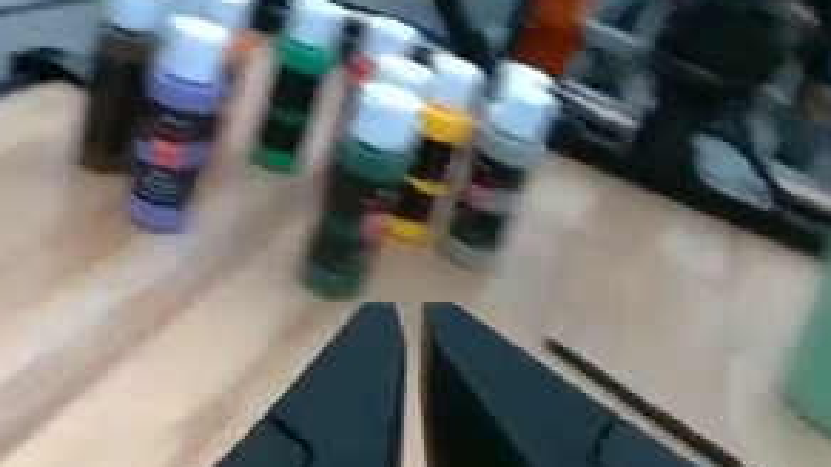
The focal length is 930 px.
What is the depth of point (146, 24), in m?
0.454
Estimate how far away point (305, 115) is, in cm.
53.0
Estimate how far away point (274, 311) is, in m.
0.417
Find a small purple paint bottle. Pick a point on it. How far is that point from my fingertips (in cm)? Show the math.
Where the fingertips would meet: at (406, 342), depth ≈ 10.9 cm
Small purple paint bottle: at (172, 160), depth ≈ 43.0 cm
Ahead = object depth - fingertip depth = 43.0 - 10.9 = 32.1 cm
Right of the fingertips ≈ -7.7 cm
Down from the fingertips ≈ -2.9 cm
Distance = sqrt(ahead^2 + right^2 + down^2) = sqrt(32.1^2 + (-7.7)^2 + (-2.9)^2) = 33.1 cm
